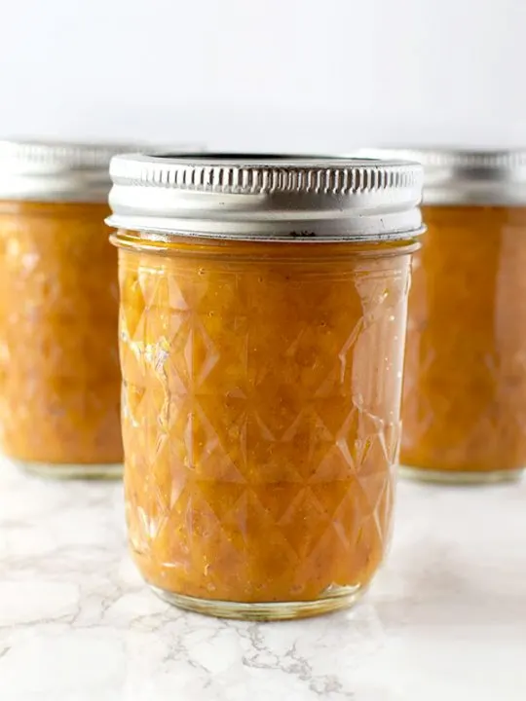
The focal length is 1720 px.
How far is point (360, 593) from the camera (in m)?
0.410
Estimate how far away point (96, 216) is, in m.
0.473
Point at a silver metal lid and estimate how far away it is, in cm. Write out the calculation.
Pixel: (265, 198)
Edge pixels: (113, 192), (417, 201)
Apparent size = √((417 − 113)² + (201 − 192)²) = 304 px
Actual size ≈ 6.7 cm
Depth = focal length × actual size / apparent size = 1720 × 6.7 / 304 = 37.9 cm
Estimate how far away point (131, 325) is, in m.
0.406
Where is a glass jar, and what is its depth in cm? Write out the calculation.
Pixel: (261, 373)
Edge pixels: (257, 614), (265, 159)
Apparent size = √((265 − 257)² + (614 − 159)²) = 455 px
Actual size ≈ 10.3 cm
Depth = focal length × actual size / apparent size = 1720 × 10.3 / 455 = 38.9 cm
